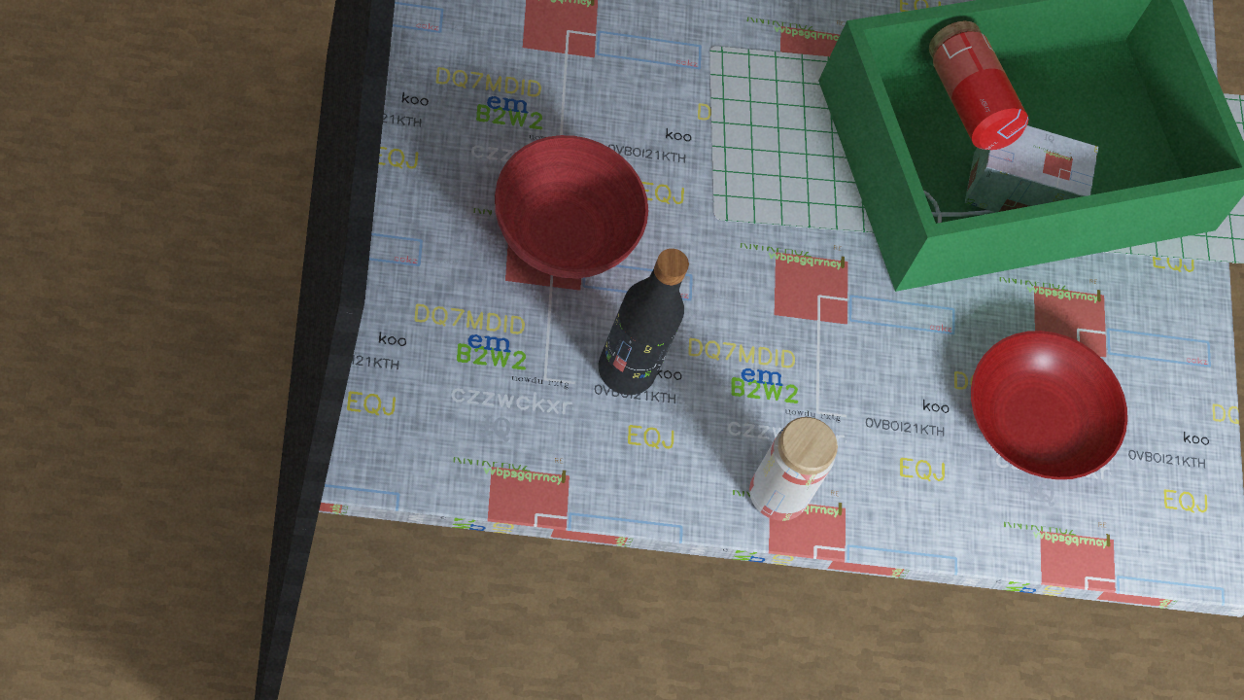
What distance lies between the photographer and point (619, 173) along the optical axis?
2751 millimetres

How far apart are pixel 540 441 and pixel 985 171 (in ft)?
1.817

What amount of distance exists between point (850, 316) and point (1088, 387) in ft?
0.839

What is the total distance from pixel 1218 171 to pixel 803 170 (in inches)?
17.39

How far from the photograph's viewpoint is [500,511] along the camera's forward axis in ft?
8.570

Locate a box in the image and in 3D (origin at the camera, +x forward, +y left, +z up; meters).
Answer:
(1031, 172), at (2.794, -0.426, 0.185)

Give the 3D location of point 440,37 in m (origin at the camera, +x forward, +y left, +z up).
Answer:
(2.835, 0.191, 0.330)

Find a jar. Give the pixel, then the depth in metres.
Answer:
(978, 86), 2.766 metres

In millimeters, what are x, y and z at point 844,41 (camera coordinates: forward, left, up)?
(2810, -232, 323)

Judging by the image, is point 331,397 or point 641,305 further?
point 641,305

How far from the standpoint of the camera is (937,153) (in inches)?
113.48

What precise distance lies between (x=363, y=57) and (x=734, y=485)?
620 millimetres

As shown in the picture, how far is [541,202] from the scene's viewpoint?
9.070 ft

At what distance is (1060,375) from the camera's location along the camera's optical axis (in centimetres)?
278.3

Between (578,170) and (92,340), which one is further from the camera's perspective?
(92,340)

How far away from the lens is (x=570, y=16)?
2877 millimetres

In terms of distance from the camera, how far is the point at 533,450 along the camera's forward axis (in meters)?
2.647

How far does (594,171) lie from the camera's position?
276.5cm
